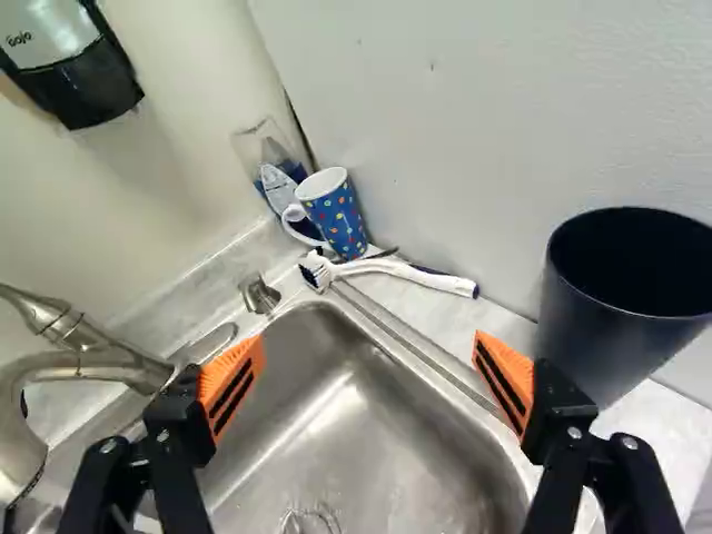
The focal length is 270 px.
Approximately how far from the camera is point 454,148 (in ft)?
0.811

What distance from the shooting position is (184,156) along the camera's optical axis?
40.6 centimetres

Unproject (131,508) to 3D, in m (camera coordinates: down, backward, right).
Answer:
(0.090, -0.098, -0.091)

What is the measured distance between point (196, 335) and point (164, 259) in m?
0.142

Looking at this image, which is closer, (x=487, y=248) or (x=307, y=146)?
(x=487, y=248)

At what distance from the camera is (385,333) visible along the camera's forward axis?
14.26 inches

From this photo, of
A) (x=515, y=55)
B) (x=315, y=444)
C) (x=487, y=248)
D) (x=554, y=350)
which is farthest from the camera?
(x=315, y=444)

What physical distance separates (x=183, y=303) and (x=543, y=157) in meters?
0.546

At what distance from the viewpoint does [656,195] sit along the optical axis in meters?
0.157

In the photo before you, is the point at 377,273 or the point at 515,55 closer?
the point at 515,55

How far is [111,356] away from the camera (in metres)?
0.329

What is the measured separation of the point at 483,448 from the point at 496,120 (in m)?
0.294

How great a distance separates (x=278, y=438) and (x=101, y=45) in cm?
59.7

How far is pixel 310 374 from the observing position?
518 mm

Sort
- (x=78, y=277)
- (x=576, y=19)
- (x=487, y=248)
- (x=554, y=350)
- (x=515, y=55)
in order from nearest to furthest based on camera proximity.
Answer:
1. (x=576, y=19)
2. (x=515, y=55)
3. (x=554, y=350)
4. (x=487, y=248)
5. (x=78, y=277)

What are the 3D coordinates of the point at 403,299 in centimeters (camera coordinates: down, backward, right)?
(3.3, -39.0, 5.4)

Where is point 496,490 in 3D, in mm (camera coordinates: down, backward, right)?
(247, -304, 151)

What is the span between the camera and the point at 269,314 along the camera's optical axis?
18.07 inches

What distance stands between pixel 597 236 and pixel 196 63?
52.2 centimetres

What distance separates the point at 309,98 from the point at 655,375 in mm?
500

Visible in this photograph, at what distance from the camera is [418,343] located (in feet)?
1.100

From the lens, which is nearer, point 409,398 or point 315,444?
point 409,398

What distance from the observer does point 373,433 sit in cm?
47.1
